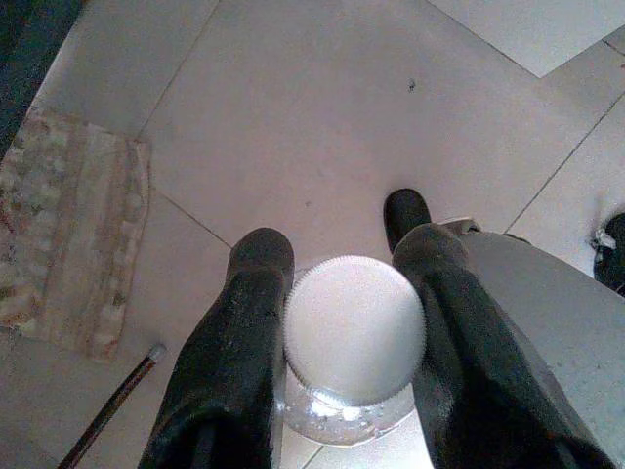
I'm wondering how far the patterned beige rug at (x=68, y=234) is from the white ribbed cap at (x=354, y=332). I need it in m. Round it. 0.79 m.
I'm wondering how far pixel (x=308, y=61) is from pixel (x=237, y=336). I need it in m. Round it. 0.63 m.
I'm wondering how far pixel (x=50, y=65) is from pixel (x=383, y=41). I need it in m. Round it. 0.56 m.
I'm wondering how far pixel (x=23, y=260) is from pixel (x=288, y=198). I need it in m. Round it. 0.51 m.
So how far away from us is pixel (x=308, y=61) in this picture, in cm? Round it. 63 cm.
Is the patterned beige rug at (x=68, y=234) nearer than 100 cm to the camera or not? Yes.
